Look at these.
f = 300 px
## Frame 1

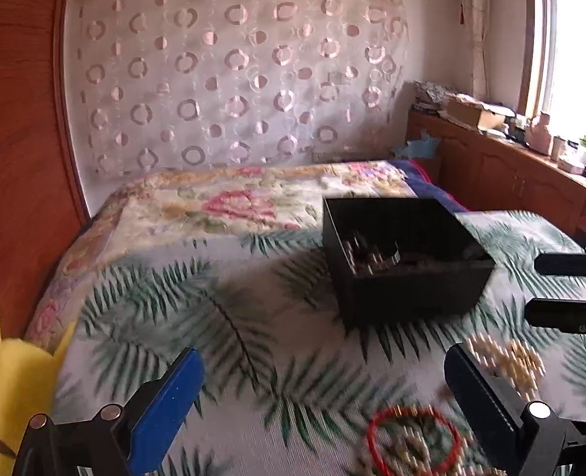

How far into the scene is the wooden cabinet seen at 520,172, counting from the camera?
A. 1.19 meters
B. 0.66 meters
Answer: A
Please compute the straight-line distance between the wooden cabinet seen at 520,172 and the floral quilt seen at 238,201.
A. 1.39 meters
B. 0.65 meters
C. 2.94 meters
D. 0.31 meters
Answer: A
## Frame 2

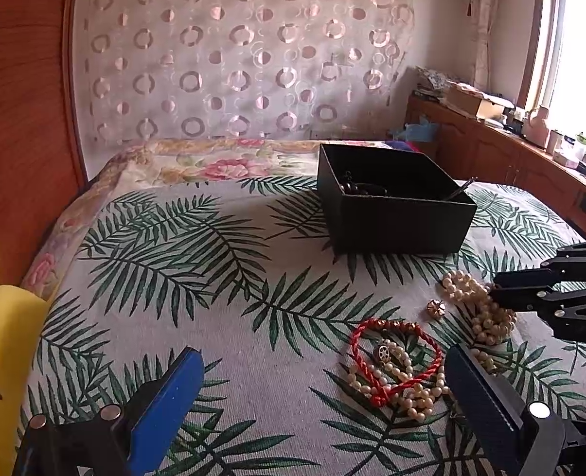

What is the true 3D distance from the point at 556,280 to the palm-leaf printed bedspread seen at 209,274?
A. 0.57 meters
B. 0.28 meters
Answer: B
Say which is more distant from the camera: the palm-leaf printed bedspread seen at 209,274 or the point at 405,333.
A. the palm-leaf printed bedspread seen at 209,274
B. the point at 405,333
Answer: A
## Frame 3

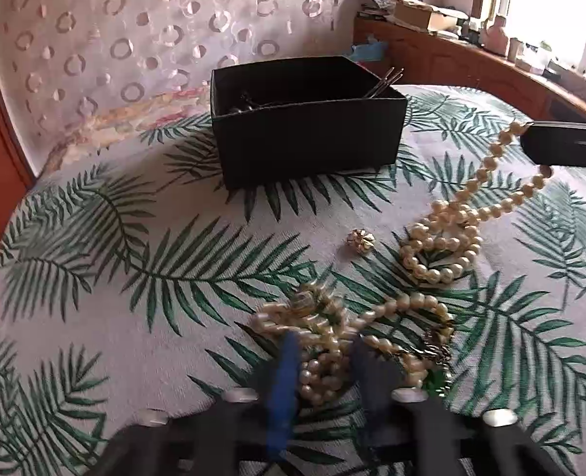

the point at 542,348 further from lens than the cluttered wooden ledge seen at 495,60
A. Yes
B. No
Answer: B
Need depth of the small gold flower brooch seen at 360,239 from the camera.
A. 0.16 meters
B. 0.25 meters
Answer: A
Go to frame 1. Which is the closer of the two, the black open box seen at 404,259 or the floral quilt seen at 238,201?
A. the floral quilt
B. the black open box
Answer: B
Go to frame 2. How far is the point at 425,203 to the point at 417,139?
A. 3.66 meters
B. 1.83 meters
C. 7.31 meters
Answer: B
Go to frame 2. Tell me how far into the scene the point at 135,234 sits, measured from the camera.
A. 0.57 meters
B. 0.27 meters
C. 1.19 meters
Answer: B
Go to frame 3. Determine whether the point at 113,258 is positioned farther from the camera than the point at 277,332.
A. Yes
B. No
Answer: A
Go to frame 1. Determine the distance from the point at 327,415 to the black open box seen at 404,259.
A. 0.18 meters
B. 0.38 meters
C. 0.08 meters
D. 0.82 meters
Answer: A
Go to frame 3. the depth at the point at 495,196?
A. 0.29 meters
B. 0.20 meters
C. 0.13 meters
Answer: B
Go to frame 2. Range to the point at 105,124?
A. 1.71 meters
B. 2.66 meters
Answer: A
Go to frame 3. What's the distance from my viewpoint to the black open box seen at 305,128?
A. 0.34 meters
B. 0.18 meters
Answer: B
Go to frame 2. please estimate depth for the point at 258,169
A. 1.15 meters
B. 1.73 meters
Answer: A
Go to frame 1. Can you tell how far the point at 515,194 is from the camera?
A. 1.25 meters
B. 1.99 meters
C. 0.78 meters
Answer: A
